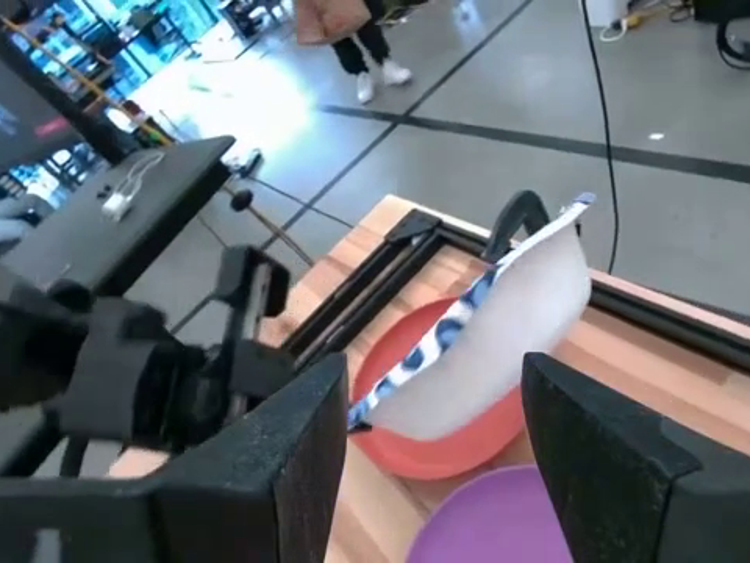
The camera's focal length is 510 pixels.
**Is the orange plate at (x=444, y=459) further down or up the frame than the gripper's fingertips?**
down

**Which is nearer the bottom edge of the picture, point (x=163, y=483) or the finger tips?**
point (x=163, y=483)

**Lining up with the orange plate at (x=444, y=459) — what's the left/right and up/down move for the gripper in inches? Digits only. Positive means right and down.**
(+1.3, +9.9)

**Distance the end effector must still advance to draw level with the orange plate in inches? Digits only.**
10.9

